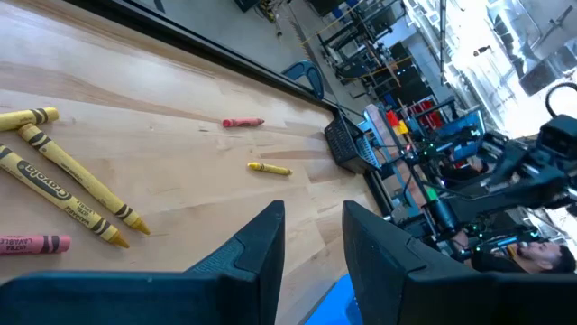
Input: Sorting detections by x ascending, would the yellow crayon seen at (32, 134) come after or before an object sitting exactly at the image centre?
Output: before
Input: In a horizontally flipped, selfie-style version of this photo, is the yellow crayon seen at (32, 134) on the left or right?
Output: right
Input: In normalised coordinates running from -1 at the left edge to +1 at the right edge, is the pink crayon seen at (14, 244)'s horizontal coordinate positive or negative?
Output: negative
